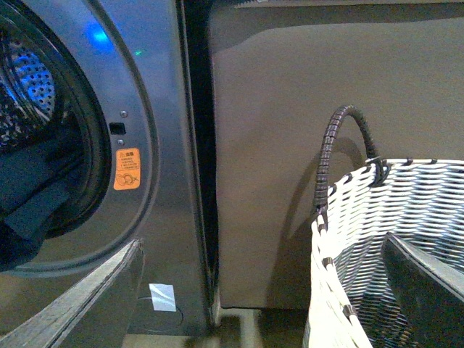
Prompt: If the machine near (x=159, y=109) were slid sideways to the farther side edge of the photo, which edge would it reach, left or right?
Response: Right

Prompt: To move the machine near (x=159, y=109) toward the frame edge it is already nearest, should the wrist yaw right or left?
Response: Right

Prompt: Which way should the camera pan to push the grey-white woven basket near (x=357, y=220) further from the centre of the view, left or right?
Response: Left

